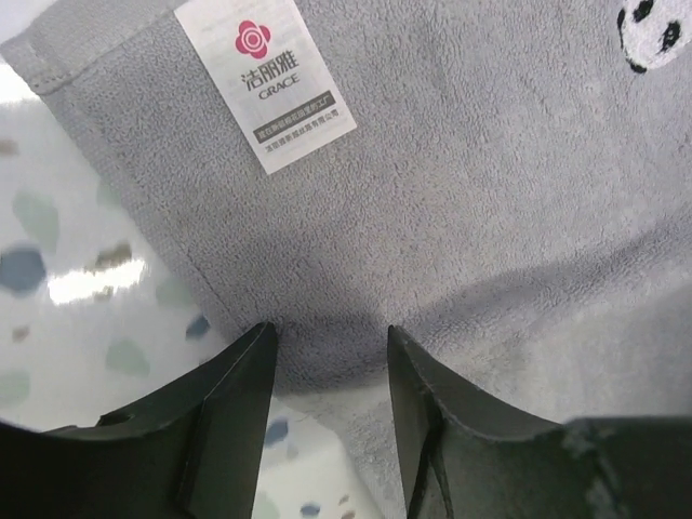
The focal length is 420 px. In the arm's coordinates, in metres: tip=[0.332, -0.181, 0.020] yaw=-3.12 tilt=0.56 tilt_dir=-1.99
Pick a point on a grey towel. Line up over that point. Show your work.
Grey towel: at (501, 211)
Where the gripper would land: (325, 323)
Offset right in the picture ≈ 0.068 m
Offset up in the picture ≈ 0.039 m
Picture right, in the arm's axes = (cos(yaw), sin(yaw)) = (cos(-3.12), sin(-3.12)) = (-1.000, -0.022)
Picture up, in the arm's axes = (-sin(yaw), cos(yaw)) = (0.022, -1.000)
Move = offset right · picture right + offset up · picture up = 0.068 · (-1.000, -0.022) + 0.039 · (0.022, -1.000) = (-0.067, -0.040) m
Target = tip + move = (0.332, -0.181) + (-0.067, -0.040) = (0.265, -0.221) m
Length of the move = √((-0.067)² + (-0.040)²) = 0.078 m
Lined up already (within 0.02 m)? 0.078 ≥ 0.02, so no
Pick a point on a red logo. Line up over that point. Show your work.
Red logo: at (253, 38)
Where the gripper would land: (325, 323)
Offset right in the picture ≈ -0.020 m
Offset up in the picture ≈ 0.093 m
Picture right, in the arm's axes = (cos(yaw), sin(yaw)) = (cos(-3.12), sin(-3.12)) = (-1.000, -0.022)
Picture up, in the arm's axes = (-sin(yaw), cos(yaw)) = (0.022, -1.000)
Move = offset right · picture right + offset up · picture up = -0.020 · (-1.000, -0.022) + 0.093 · (0.022, -1.000) = (0.022, -0.093) m
Target = tip + move = (0.332, -0.181) + (0.022, -0.093) = (0.354, -0.274) m
Length of the move = √(0.022² + (-0.093)²) = 0.096 m
Lined up already (within 0.02 m)? 0.096 ≥ 0.02, so no
